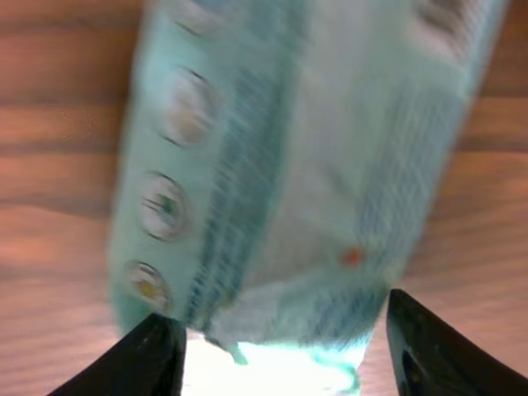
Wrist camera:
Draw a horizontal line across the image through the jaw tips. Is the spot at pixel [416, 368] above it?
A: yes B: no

B: no

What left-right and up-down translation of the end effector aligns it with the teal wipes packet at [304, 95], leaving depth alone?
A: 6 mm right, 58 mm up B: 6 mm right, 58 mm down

A: 6 mm right, 58 mm up

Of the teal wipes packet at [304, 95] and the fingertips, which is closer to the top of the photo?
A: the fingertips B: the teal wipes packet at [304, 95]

B: the teal wipes packet at [304, 95]

